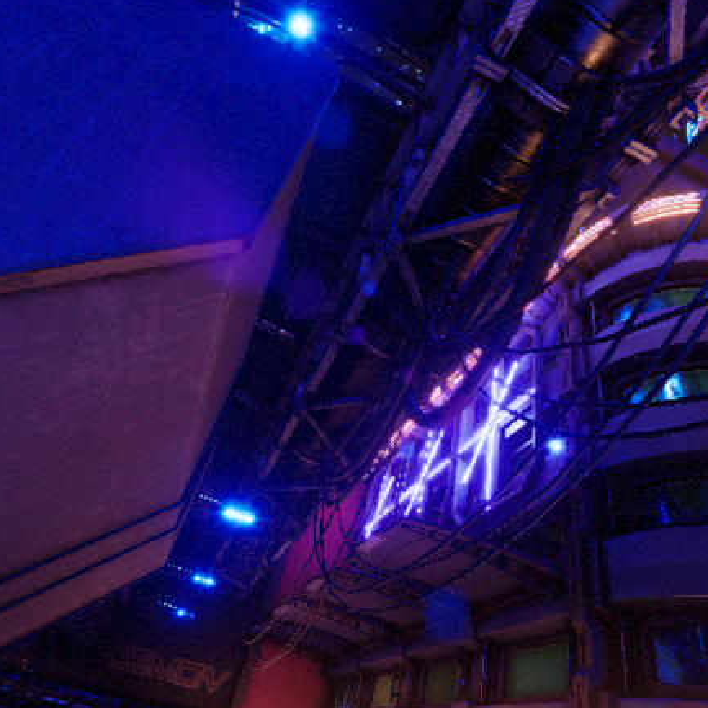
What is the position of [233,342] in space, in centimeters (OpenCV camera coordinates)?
(-140, -13, 627)

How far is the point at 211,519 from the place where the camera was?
1227 inches

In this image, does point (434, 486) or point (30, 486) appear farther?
point (434, 486)

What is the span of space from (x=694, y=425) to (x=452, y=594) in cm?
1401

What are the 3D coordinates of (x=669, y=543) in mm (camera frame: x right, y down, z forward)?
(6277, 3760, 9964)

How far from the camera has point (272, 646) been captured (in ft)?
86.2

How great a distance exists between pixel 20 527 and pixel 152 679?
2470 centimetres

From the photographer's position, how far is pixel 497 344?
5041 mm

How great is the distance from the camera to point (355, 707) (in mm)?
21281

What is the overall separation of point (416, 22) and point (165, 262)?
28.5 feet

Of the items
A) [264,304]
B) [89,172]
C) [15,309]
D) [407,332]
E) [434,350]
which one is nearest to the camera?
[15,309]

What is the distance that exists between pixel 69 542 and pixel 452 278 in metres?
6.28

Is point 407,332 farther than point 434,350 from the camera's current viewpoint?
Yes

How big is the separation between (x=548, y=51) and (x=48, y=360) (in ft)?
17.9

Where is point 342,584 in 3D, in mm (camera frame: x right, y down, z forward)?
(-307, 7238, 16419)

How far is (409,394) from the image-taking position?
24.3ft

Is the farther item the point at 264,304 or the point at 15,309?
the point at 264,304

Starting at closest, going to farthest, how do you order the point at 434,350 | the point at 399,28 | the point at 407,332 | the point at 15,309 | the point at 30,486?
the point at 15,309
the point at 30,486
the point at 434,350
the point at 407,332
the point at 399,28

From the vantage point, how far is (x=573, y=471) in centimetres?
1268

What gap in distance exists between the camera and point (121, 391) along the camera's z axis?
4662mm

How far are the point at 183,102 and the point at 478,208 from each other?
3992mm

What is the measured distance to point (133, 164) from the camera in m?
3.68

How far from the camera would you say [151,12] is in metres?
4.74
